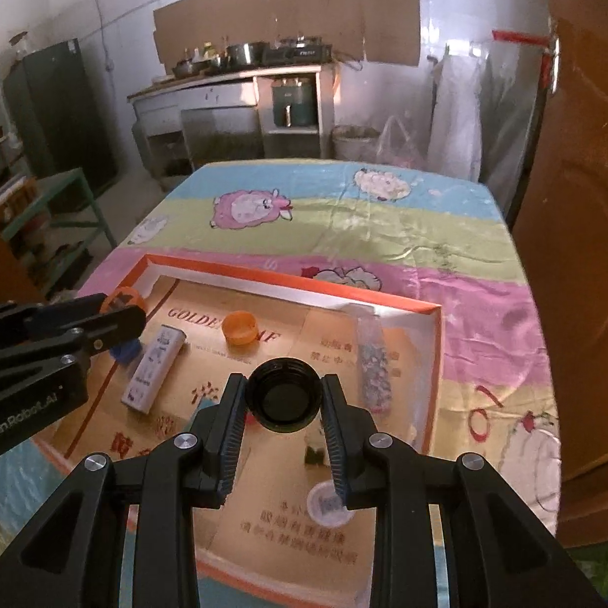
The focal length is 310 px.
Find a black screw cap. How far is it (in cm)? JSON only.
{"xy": [284, 395], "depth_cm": 11.8}
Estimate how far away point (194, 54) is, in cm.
152.9
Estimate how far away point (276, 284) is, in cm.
26.9
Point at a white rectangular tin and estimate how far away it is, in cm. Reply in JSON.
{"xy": [153, 368], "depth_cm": 22.7}
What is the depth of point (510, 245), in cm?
31.3
